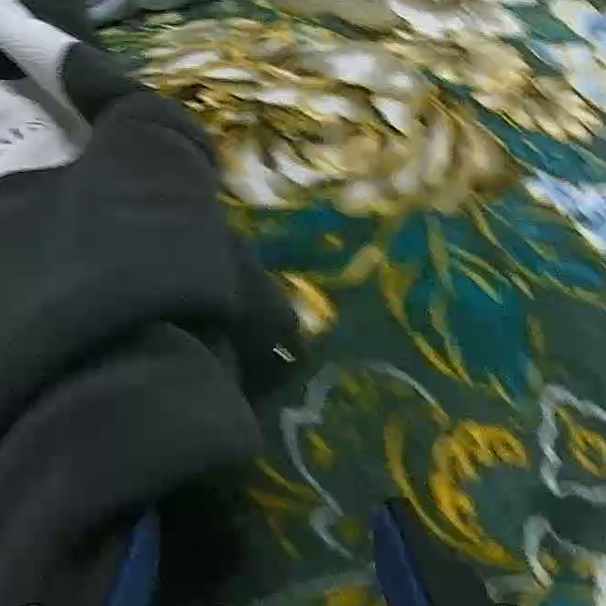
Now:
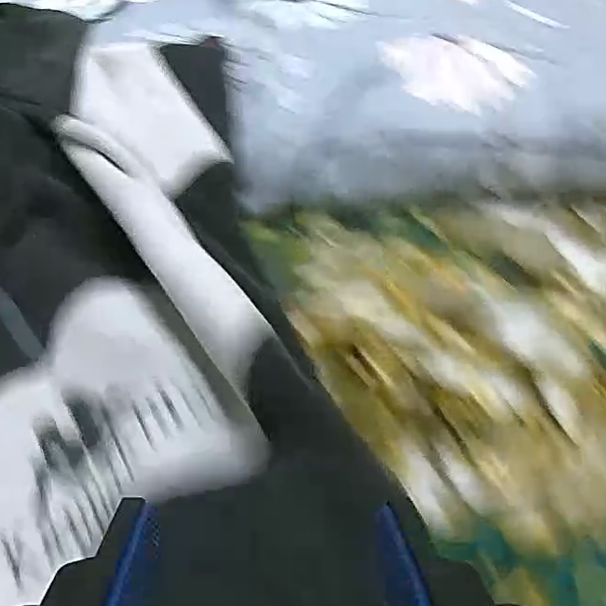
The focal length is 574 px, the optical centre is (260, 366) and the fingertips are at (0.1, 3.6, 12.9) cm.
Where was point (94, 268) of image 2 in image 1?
out of view
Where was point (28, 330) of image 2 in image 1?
out of view
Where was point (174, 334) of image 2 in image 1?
[27, 96]
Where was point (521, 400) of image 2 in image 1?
[352, 110]
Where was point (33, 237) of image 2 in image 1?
out of view
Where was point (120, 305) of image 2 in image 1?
out of view
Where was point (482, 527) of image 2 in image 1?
[309, 197]
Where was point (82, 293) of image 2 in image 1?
out of view
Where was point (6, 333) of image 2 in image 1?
out of view
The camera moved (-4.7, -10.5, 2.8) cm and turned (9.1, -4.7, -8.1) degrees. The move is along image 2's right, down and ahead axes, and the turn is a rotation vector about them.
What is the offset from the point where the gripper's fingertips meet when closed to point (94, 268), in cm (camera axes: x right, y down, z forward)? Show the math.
Same point in image 1: out of view, so can't triangulate
Estimated depth ≈ 31.3 cm
Right of the camera ≈ -9.4 cm
Down from the camera ≈ -5.6 cm
From the fingertips = (right, down, depth) - fingertips = (-9.4, -5.6, 31.3) - (0.1, 3.6, 12.9) = (-9.5, -9.2, 18.4) cm
Between the fingers? no
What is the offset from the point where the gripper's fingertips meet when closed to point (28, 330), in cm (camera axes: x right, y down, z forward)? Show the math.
Same point in image 1: out of view, so can't triangulate
Estimated depth ≈ 30.1 cm
Right of the camera ≈ -12.9 cm
Down from the camera ≈ -2.0 cm
From the fingertips = (right, down, depth) - fingertips = (-12.9, -2.0, 30.1) - (0.1, 3.6, 12.9) = (-13.0, -5.6, 17.2) cm
Between the fingers? no
